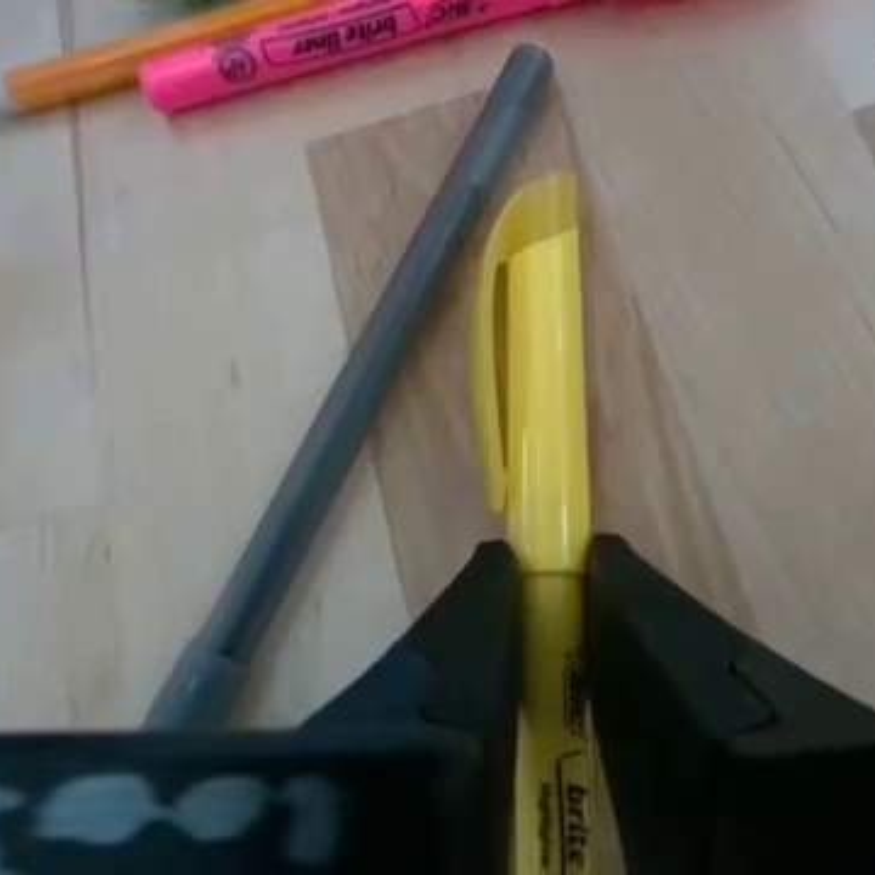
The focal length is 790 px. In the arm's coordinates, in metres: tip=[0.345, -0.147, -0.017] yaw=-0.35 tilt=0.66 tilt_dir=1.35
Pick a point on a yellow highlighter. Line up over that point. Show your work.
Yellow highlighter: pixel (533, 365)
Going straight down, the gripper lands at: (562, 582)
Gap right in the picture ≈ -0.003 m
Gap up in the picture ≈ 0.025 m
Picture right, in the arm's axes = (cos(yaw), sin(yaw)) = (cos(-0.35), sin(-0.35)) = (0.939, -0.343)
Picture up, in the arm's axes = (-sin(yaw), cos(yaw)) = (0.343, 0.939)
Move = gap right · picture right + gap up · picture up = -0.003 · (0.939, -0.343) + 0.025 · (0.343, 0.939) = (0.006, 0.025) m
Goal = tip + move = (0.345, -0.147) + (0.006, 0.025) = (0.351, -0.122) m
Length of the move = √(0.006² + 0.025²) = 0.026 m
Already lined up (within 0.02 m)? 0.026 ≥ 0.02, so no
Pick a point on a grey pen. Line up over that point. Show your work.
Grey pen: pixel (353, 399)
Going straight down, the gripper lands at: (562, 582)
Gap right in the picture ≈ -0.026 m
Gap up in the picture ≈ 0.022 m
Picture right, in the arm's axes = (cos(yaw), sin(yaw)) = (cos(-0.35), sin(-0.35)) = (0.939, -0.343)
Picture up, in the arm's axes = (-sin(yaw), cos(yaw)) = (0.343, 0.939)
Move = gap right · picture right + gap up · picture up = -0.026 · (0.939, -0.343) + 0.022 · (0.343, 0.939) = (-0.017, 0.030) m
Goal = tip + move = (0.345, -0.147) + (-0.017, 0.030) = (0.328, -0.117) m
Length of the move = √((-0.017)² + 0.030²) = 0.034 m
Already lined up (within 0.02 m)? 0.034 ≥ 0.02, so no
